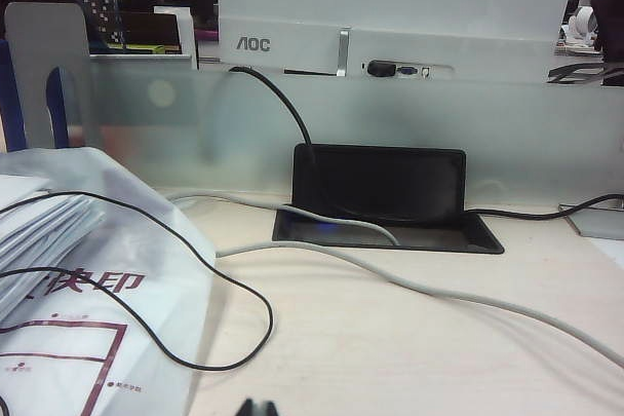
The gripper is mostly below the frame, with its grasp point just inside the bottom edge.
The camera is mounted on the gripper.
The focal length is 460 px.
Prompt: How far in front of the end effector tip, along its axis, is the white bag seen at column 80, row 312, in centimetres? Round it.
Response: 21 centimetres

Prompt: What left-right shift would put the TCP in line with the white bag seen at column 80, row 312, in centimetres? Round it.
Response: 16 centimetres to the left

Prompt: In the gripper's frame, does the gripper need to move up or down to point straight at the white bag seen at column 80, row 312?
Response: down

